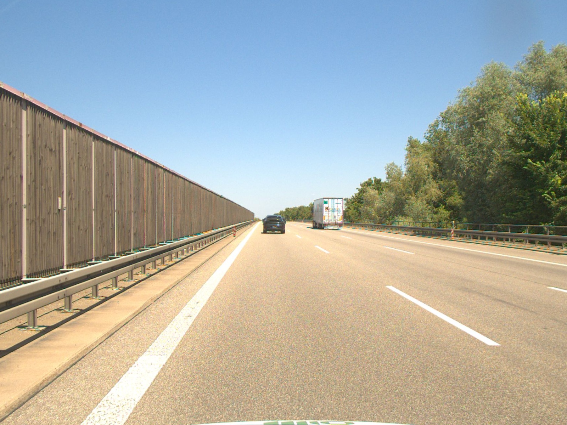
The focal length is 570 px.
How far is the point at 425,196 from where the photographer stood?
232ft

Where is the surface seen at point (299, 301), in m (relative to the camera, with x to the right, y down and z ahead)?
(0.30, 1.56, 10.47)

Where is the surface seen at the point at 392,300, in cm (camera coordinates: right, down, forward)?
(209, 160, 1097)

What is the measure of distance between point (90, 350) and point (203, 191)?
3252cm

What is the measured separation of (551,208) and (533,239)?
5.30m

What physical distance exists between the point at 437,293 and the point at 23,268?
8.03 m

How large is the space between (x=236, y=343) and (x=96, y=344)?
165cm

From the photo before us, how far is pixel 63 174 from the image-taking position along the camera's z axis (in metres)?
11.5

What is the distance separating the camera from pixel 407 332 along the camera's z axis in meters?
7.72

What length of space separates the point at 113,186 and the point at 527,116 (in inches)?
1196

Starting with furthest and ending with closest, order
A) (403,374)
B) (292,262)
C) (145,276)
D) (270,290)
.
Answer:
(292,262) > (145,276) > (270,290) > (403,374)

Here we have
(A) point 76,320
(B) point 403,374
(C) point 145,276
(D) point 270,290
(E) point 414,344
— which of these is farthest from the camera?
(C) point 145,276

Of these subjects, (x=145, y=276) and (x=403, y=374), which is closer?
(x=403, y=374)

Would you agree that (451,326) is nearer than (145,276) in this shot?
Yes

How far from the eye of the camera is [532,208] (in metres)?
36.6

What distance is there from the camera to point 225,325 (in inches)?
323

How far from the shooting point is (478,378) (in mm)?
5605

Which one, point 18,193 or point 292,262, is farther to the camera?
point 292,262

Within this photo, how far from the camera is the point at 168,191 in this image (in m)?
24.1

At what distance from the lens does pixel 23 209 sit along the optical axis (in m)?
9.57

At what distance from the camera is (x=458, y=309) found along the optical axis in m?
9.99

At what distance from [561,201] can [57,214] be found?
29215 mm

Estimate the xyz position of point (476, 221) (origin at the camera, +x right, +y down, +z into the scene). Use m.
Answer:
(15.33, 0.66, 45.54)
